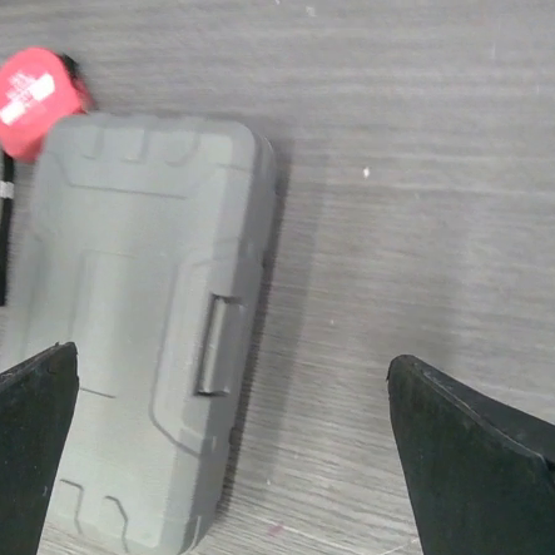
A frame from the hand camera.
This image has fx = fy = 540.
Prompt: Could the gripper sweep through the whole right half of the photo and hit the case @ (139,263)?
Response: No

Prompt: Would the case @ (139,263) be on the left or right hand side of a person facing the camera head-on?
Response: Right

